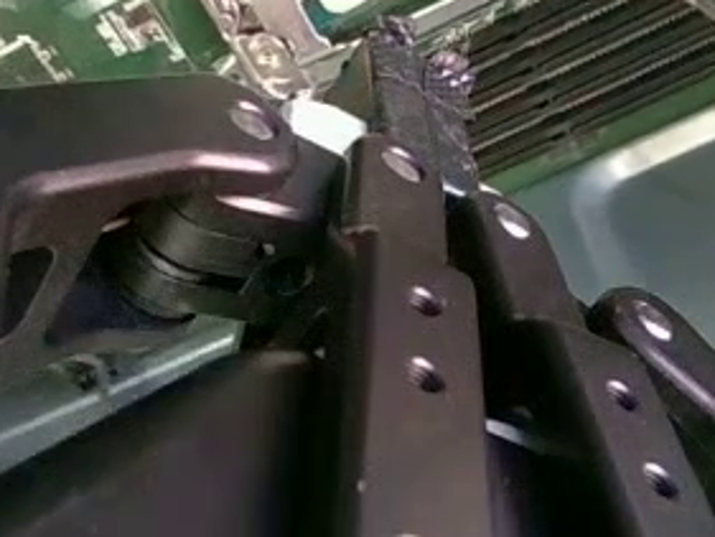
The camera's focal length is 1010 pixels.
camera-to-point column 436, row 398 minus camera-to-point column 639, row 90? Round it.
about -17 centimeters
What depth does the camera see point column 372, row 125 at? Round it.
about 13 centimeters
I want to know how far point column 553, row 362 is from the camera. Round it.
about 10 centimeters
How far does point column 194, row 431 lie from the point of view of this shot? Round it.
about 8 centimeters
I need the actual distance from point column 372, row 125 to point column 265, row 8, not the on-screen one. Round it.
about 10 centimeters
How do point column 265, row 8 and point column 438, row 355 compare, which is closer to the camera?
point column 438, row 355
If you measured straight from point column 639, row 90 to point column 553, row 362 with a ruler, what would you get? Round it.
about 17 centimeters
